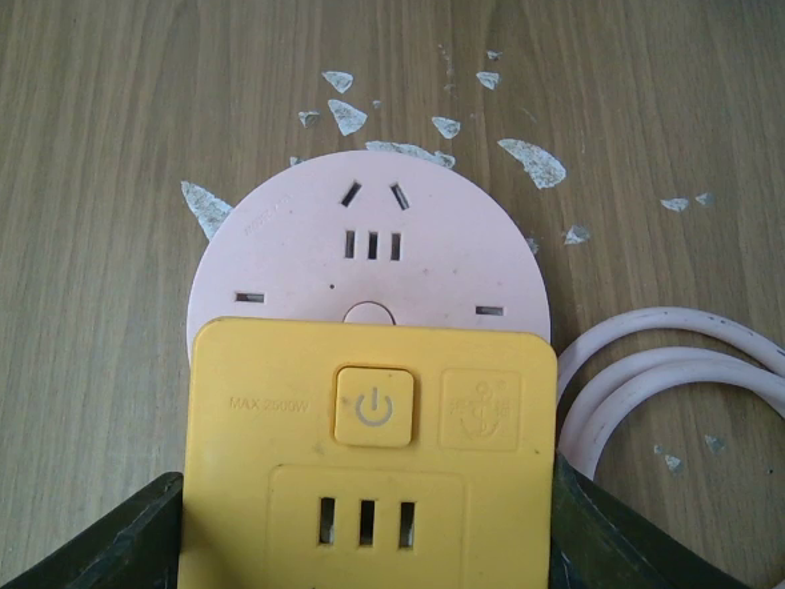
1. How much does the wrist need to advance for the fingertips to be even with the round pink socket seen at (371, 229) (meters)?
0.073 meters
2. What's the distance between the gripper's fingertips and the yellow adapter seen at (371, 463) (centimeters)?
1.7 centimeters
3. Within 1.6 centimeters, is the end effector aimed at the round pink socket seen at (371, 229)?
no
